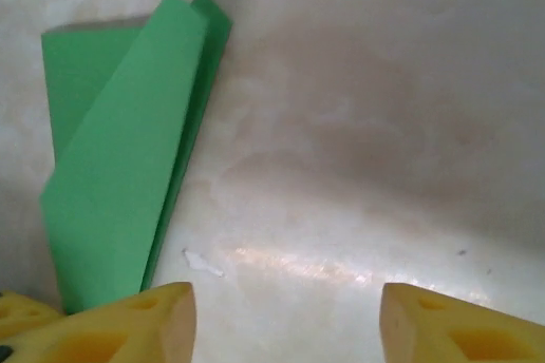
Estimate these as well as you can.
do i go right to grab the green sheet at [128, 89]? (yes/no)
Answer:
No
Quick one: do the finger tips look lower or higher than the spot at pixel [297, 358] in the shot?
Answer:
Higher
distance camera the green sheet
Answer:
Around 13.3cm
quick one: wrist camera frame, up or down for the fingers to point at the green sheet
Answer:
Up
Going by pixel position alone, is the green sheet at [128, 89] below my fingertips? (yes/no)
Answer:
No
